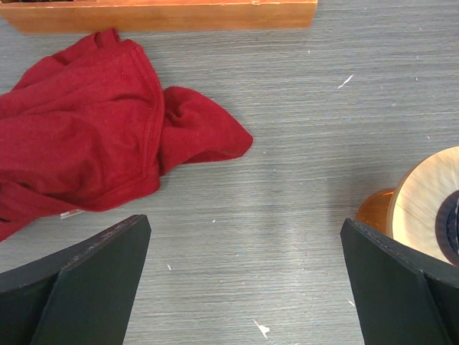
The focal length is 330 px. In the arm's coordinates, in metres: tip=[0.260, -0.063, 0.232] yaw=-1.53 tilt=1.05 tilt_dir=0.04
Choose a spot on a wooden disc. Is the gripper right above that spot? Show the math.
Wooden disc: at (431, 184)
Where the gripper would land: (245, 236)
Offset right in the image ≈ 0.130 m
Offset up in the image ≈ 0.033 m
Image right, in the arm's axes = (cos(yaw), sin(yaw)) = (cos(-1.53), sin(-1.53)) = (0.041, -0.999)
Image up, in the arm's axes = (-sin(yaw), cos(yaw)) = (0.999, 0.041)
Move = offset right × image right + offset up × image up = 0.130 × (0.041, -0.999) + 0.033 × (0.999, 0.041) = (0.038, -0.129) m
Target = tip + move = (0.260, -0.063) + (0.038, -0.129) = (0.298, -0.192) m
Distance to move = √(0.038² + (-0.129)²) = 0.134 m
Lined up (within 0.02 m)? 0.134 ≥ 0.02, so no
